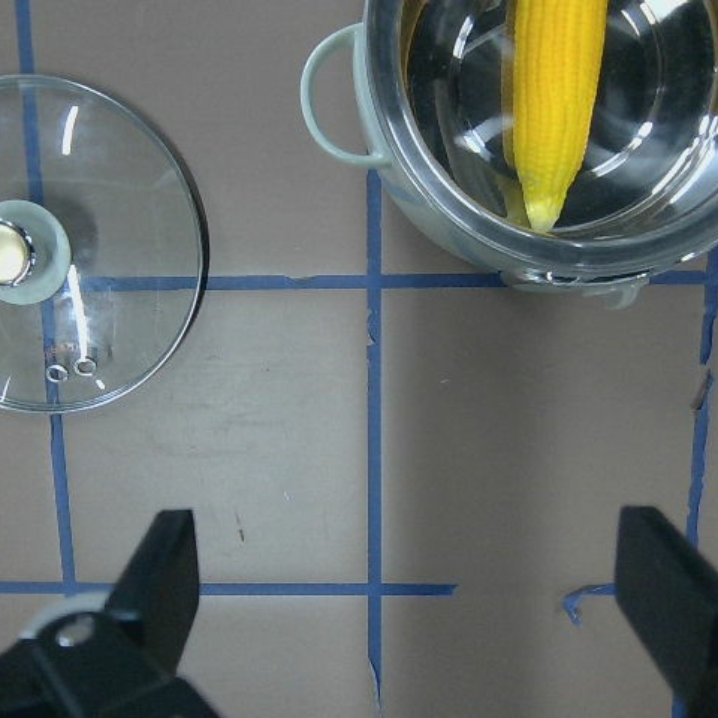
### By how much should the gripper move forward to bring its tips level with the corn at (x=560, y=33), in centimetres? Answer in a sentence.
For the fingertips to be even with the corn at (x=560, y=33), the arm must advance 26.7 cm.

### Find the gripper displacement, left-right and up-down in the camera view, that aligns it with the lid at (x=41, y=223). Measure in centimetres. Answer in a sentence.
For a straight-on approach to the lid at (x=41, y=223), shift the end effector 22.8 cm left and 6.2 cm up.

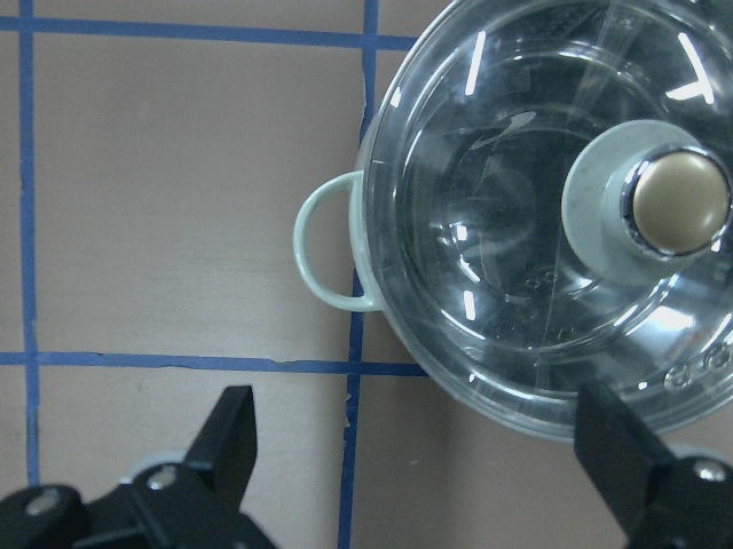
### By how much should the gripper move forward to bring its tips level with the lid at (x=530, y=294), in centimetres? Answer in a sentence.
For the fingertips to be even with the lid at (x=530, y=294), the arm must advance 19.1 cm.

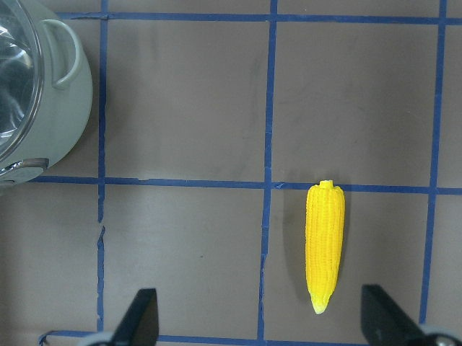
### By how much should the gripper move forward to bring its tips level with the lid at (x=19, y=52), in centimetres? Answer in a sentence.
For the fingertips to be even with the lid at (x=19, y=52), the arm must advance 28.8 cm.

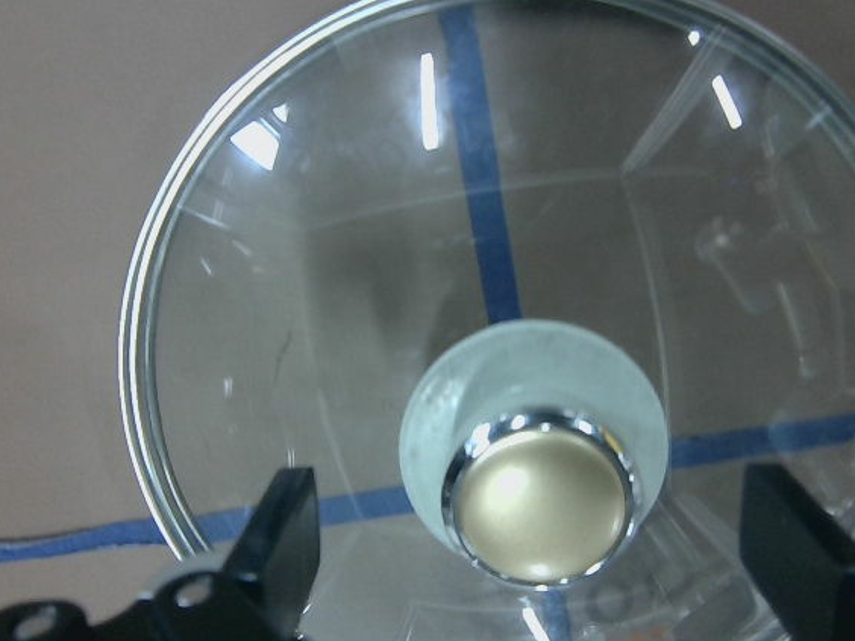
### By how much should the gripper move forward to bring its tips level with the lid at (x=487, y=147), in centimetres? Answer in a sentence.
For the fingertips to be even with the lid at (x=487, y=147), the arm must advance 6.2 cm.

